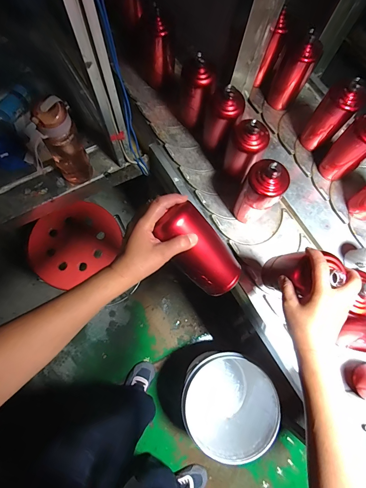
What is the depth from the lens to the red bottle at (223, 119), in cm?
67.5
